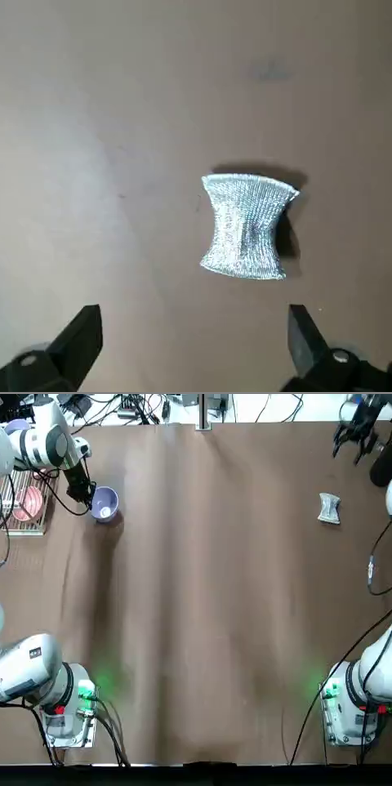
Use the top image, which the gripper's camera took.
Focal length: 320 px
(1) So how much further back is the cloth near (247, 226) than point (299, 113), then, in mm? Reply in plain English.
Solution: Around 52 millimeters, I think.
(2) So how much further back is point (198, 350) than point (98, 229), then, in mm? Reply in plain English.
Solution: Around 66 millimeters, I think.
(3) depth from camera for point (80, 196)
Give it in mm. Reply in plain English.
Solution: Roughly 365 millimeters from the viewpoint.
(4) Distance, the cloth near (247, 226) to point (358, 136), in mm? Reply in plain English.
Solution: Somewhere around 139 millimeters.
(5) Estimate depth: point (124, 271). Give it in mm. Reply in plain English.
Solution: 404 millimeters.
